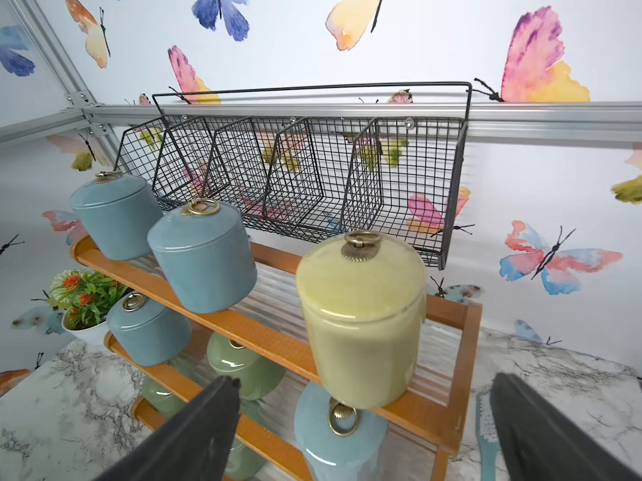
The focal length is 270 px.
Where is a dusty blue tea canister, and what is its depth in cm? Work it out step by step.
Location: (152, 331)
Endpoints: (126, 295), (172, 356)
Apparent span = √((172 − 126)² + (356 − 295)²) = 76 px
True span ≈ 9.7 cm
Depth = focal length × true span / apparent span = 270 × 9.7 / 76 = 34.5 cm
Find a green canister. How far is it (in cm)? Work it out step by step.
Location: (234, 361)
Endpoints: (206, 352), (274, 388)
Apparent span = √((274 − 206)² + (388 − 352)²) = 77 px
True span ≈ 8.8 cm
Depth = focal length × true span / apparent span = 270 × 8.8 / 77 = 30.9 cm
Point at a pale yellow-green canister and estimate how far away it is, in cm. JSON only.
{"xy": [360, 277], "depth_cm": 14.7}
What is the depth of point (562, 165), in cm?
34.8
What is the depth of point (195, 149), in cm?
54.4
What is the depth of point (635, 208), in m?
0.342
